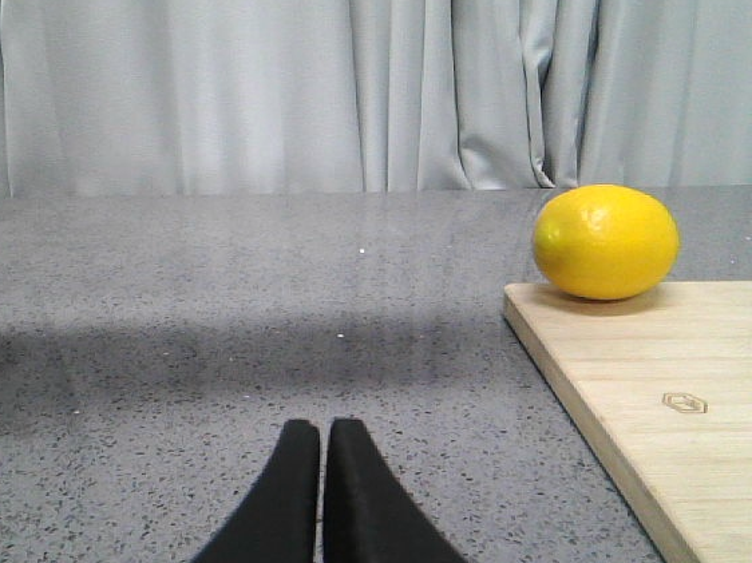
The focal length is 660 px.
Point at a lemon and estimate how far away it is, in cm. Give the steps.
Position in the image: (605, 241)
Opposite edges: (606, 185), (606, 300)
Apparent size = 300 - 185 = 115 px
Real size ≈ 6.3 cm
Distance = focal length · real size / apparent size = 660 · 6.3 / 115 = 36.2 cm
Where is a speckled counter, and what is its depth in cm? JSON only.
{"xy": [165, 361], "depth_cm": 35.8}
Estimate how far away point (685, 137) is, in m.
0.735
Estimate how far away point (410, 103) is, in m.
0.683
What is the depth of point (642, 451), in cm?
24.8
